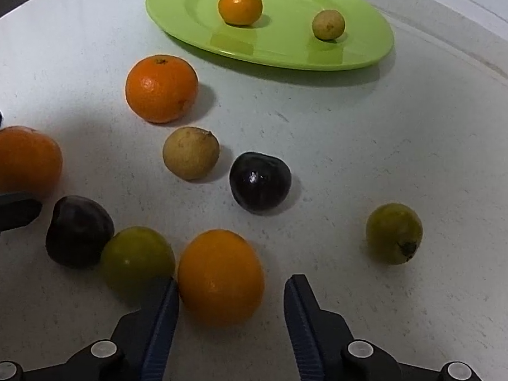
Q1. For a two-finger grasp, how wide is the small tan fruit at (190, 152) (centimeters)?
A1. 2.6cm wide.

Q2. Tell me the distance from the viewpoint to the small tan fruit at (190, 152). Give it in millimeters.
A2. Estimated at 154mm.

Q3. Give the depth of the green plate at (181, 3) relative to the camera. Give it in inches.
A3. Maybe 10.4in.

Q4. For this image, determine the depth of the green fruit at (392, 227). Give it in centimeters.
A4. Around 13.7cm.

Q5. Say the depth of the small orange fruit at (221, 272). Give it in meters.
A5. The depth is 0.114m.

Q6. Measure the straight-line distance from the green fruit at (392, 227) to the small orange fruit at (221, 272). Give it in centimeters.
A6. About 7.7cm.

